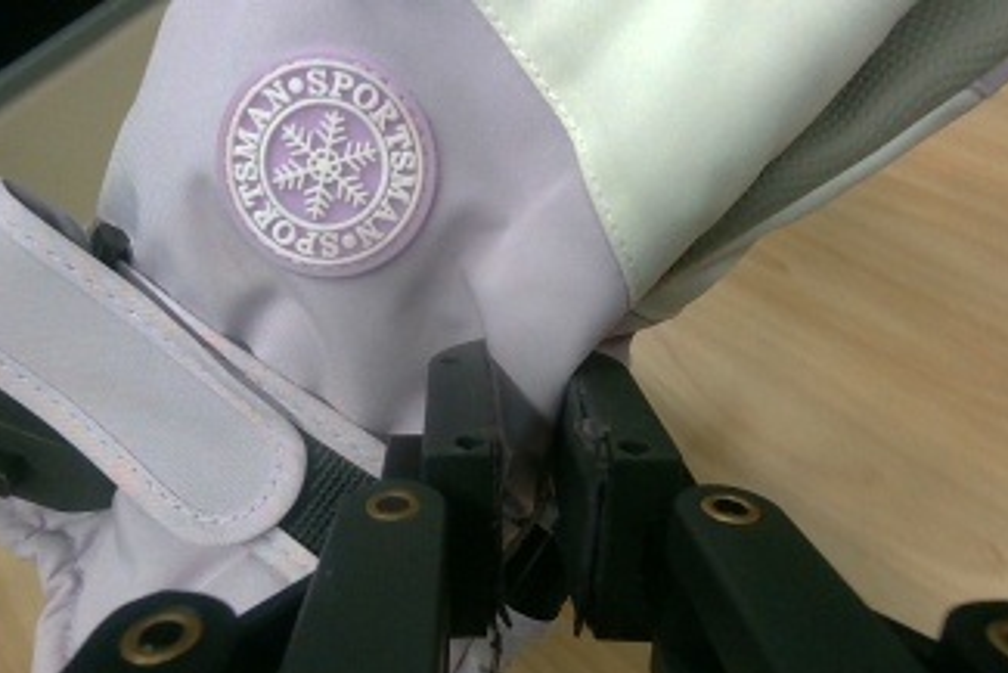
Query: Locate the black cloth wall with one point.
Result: This image doesn't seem to have a black cloth wall in it.
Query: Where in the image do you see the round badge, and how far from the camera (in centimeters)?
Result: 327,169, 8.8 cm
